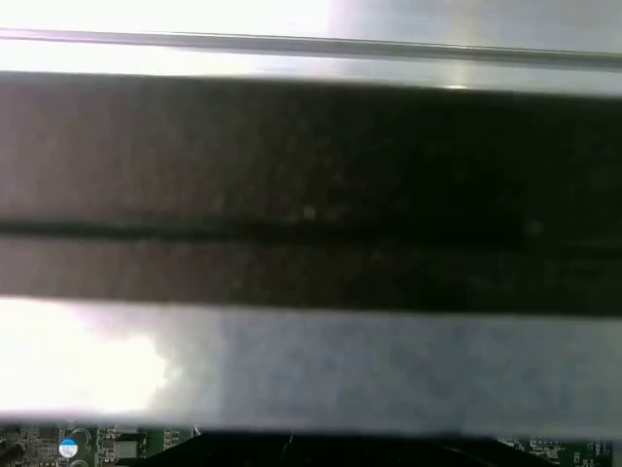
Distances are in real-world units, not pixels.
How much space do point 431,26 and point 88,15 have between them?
0.173 meters

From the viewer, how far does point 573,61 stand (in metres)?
0.192

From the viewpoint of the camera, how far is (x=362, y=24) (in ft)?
0.640

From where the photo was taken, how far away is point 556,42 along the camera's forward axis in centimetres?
19.4

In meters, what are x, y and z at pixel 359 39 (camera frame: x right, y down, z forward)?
(0.025, -0.101, 0.195)

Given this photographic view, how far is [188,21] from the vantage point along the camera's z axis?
0.192 metres

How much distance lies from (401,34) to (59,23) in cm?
17.2

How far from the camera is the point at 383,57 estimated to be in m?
0.192

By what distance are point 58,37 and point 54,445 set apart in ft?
0.633

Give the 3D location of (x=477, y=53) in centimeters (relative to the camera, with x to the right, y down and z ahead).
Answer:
(8.5, -9.4, 19.3)

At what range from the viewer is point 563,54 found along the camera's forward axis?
0.631 feet

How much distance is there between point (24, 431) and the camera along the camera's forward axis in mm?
167

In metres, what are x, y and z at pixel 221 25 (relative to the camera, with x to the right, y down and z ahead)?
(-0.045, -0.107, 0.192)

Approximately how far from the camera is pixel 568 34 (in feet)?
0.638

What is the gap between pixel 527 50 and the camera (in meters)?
0.190

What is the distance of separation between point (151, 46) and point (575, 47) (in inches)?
8.42
